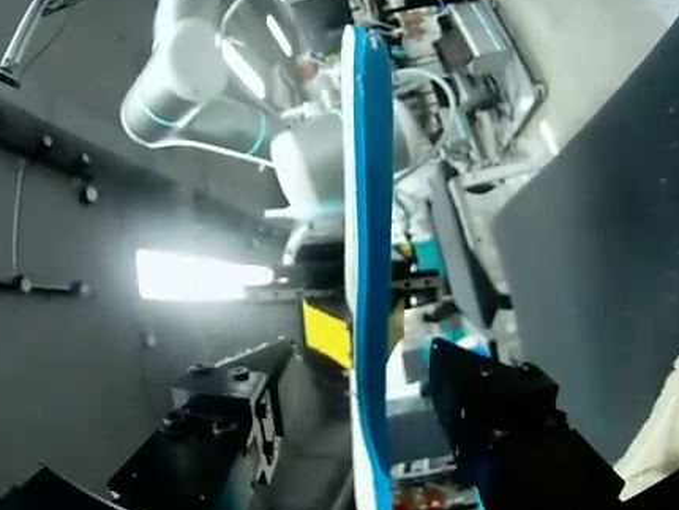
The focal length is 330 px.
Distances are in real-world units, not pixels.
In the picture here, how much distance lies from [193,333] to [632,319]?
346.4cm

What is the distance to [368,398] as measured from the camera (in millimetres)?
92

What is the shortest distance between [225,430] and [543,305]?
0.496 meters

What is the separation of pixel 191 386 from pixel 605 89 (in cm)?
144.5

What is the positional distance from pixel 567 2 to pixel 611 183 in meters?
1.317

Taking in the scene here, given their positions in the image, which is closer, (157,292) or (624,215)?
(624,215)

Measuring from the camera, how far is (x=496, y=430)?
68 mm

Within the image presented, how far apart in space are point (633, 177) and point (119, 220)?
3123mm

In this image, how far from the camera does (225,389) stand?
82 millimetres

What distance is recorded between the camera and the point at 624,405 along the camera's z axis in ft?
0.699

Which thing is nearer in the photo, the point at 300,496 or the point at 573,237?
the point at 573,237

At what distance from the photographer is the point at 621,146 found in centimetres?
16.6

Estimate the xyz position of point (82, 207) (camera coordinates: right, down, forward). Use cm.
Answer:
(-206.8, -32.1, 206.9)

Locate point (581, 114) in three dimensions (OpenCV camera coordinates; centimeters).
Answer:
(105.9, -60.5, 108.4)

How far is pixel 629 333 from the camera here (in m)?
0.204

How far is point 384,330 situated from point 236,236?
4.148 m

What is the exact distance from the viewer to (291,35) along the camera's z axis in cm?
475.1

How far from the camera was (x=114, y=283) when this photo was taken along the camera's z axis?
230.7 cm

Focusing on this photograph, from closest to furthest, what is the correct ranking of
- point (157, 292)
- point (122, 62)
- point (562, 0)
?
1. point (562, 0)
2. point (157, 292)
3. point (122, 62)

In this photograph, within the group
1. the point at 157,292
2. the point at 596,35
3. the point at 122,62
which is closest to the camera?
the point at 596,35

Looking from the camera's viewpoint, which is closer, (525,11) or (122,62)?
(525,11)

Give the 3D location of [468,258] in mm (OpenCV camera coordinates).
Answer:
(489, 17, 1209)

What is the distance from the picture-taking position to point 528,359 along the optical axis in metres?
0.575
